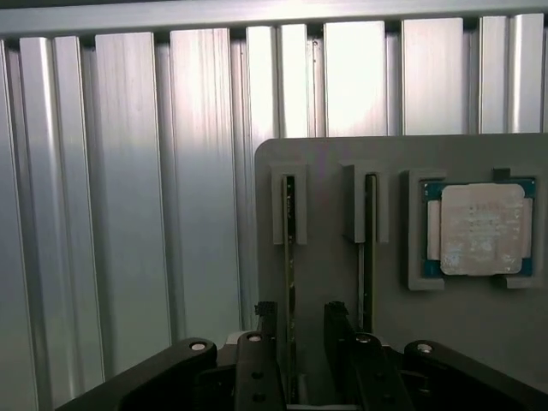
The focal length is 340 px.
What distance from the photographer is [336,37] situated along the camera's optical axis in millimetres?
173

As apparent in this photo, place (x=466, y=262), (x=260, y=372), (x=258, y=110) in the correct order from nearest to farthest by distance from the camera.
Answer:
(x=260, y=372), (x=466, y=262), (x=258, y=110)

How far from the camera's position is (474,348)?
172mm

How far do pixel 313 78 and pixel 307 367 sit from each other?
152 millimetres

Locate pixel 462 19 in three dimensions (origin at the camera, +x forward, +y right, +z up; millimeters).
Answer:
(171, 97, 98)

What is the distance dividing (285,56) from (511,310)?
175 millimetres

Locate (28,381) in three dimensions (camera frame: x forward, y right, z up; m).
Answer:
(0.192, -0.141, -0.099)

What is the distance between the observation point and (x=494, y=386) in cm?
7.9

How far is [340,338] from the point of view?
116 mm

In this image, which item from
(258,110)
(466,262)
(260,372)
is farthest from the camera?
(258,110)

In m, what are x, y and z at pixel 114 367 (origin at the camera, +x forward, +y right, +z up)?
(0.191, -0.091, -0.090)

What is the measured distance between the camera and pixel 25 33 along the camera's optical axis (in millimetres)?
178

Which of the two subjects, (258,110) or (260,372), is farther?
(258,110)

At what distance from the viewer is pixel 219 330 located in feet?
0.615

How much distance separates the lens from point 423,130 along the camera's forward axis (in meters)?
0.174

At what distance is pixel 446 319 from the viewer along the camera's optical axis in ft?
0.563

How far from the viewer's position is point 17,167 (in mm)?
184

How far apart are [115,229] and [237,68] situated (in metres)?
0.110

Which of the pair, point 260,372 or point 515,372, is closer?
point 260,372

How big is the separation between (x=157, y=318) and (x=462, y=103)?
0.201 m

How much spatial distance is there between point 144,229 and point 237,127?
0.076 metres

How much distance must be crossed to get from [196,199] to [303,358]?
0.102m
